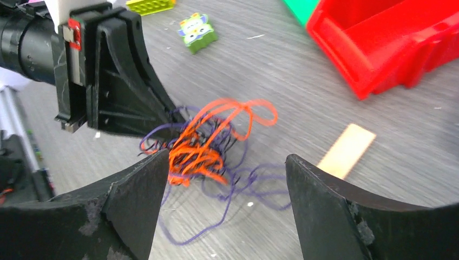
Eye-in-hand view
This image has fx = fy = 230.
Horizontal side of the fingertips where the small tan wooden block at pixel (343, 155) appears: right
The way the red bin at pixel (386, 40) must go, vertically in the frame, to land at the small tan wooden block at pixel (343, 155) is down.
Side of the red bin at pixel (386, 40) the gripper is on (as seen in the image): left
